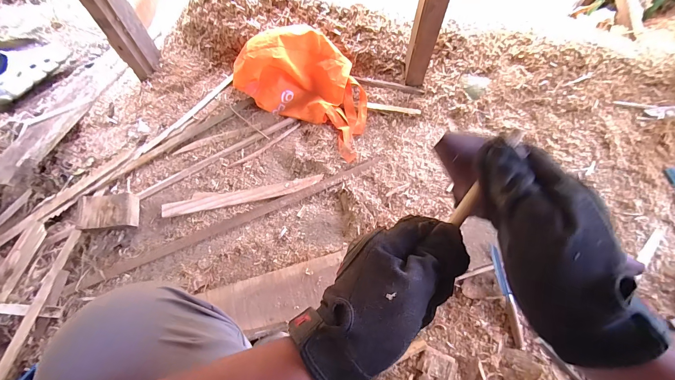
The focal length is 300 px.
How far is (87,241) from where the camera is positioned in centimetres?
77.5

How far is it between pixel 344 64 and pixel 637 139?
2.679ft

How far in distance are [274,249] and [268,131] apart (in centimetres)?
35.7

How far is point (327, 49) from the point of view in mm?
872

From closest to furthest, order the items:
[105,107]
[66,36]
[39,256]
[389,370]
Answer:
[389,370] → [39,256] → [105,107] → [66,36]

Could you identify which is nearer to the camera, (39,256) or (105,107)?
(39,256)

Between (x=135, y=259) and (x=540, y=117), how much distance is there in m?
1.145

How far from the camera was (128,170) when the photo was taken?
0.847 metres

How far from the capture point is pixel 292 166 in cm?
86.0

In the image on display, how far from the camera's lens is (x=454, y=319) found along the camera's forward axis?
0.652 metres

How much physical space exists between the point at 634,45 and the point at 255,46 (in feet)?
3.560

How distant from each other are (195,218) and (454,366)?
692 mm

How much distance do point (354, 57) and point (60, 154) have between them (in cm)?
89.4

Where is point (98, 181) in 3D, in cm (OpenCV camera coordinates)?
(-65.0, -2.4, 82.4)

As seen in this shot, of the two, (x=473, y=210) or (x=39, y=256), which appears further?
(x=39, y=256)

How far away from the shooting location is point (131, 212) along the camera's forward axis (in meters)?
0.760

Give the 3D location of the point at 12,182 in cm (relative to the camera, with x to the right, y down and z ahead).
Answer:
(-83.2, -1.9, 77.6)

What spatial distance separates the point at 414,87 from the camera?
917 millimetres

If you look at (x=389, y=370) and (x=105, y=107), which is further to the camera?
(x=105, y=107)

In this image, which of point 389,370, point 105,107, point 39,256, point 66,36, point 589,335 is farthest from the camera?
point 66,36

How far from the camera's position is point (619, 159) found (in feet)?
2.580

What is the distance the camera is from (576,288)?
18.5cm

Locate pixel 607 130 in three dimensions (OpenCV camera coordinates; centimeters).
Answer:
(73.0, -16.1, 81.7)
